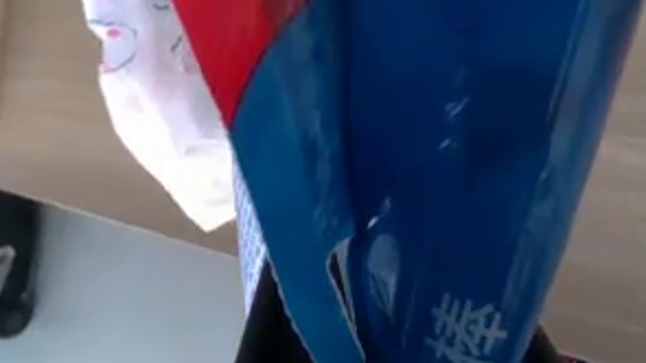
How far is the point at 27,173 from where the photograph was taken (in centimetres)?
82.8

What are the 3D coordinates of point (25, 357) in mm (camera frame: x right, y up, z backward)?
(-889, -527, -2096)

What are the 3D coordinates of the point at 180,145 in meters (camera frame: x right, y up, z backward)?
(-0.109, 0.028, -0.548)

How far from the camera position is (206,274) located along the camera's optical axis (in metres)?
1.653

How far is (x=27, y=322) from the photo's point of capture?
2.072 m

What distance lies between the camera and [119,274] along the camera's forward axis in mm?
1850

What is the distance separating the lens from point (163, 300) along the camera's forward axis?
5.720 feet

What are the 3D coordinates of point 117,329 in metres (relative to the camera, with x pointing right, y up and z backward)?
(-0.536, -0.385, -1.842)

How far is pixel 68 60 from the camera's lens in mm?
788

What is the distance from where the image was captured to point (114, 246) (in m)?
1.869

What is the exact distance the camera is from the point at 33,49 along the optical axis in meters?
0.835

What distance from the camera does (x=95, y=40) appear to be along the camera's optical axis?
76.0cm
